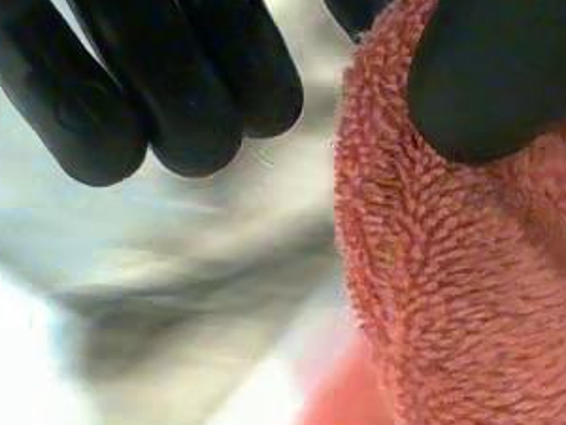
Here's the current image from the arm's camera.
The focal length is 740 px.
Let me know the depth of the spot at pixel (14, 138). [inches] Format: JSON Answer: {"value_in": 22}
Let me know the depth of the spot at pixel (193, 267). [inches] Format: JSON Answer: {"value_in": 15}
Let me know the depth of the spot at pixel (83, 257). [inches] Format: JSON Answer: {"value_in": 23}
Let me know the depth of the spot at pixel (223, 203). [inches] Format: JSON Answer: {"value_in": 16}
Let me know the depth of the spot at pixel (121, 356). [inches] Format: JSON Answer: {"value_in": 15}
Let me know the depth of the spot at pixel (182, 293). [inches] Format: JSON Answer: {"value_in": 14}
